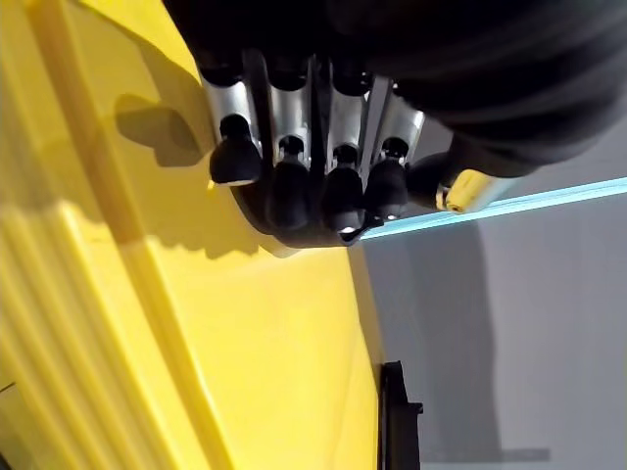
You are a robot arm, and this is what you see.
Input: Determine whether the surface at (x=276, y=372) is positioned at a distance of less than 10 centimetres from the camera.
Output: No
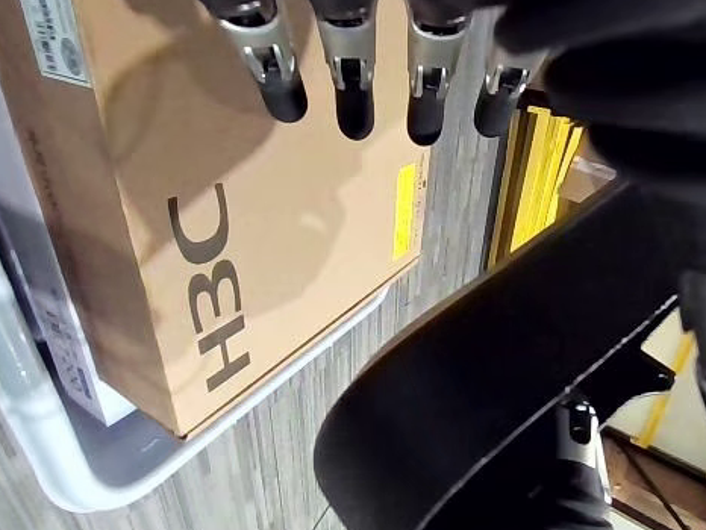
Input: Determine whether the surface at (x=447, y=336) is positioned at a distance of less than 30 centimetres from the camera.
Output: Yes
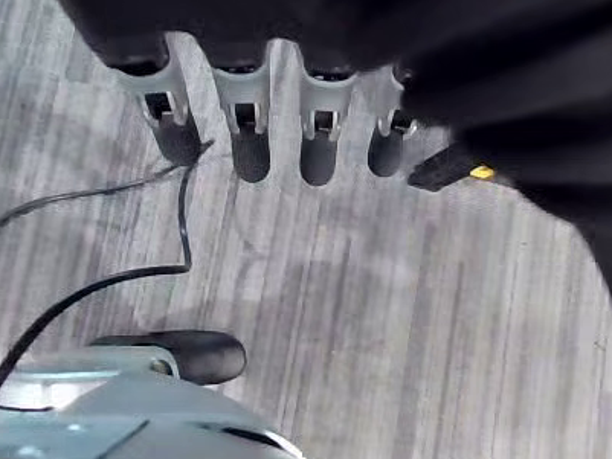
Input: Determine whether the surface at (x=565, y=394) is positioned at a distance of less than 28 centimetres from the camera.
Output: No
